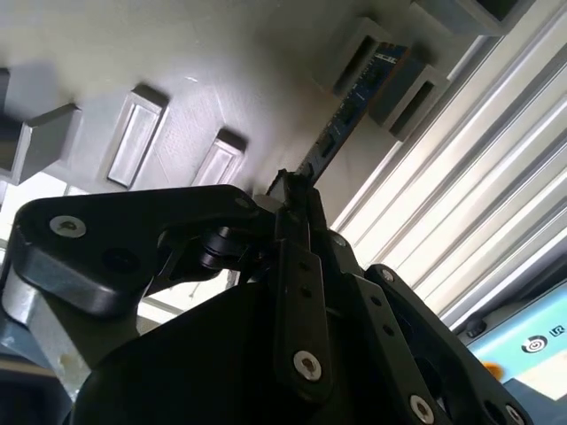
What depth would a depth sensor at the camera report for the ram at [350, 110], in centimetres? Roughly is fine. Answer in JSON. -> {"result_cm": 14}
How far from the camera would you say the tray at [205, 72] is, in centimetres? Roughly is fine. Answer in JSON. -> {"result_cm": 18}
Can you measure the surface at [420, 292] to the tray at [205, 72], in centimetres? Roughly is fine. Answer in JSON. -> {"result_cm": 22}
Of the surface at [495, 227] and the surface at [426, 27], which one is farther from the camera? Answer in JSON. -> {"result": "surface at [495, 227]"}
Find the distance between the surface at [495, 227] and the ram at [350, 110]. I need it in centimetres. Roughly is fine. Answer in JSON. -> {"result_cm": 16}
